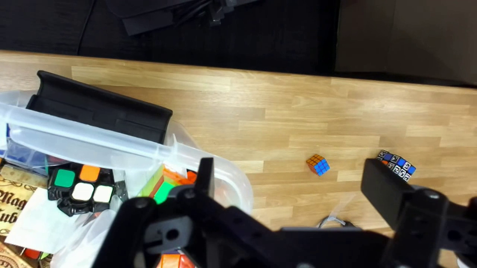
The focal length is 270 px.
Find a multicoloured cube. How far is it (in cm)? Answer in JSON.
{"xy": [317, 163], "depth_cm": 56.7}
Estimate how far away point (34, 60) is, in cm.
41.7
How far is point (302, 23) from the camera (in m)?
1.325
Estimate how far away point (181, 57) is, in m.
1.209
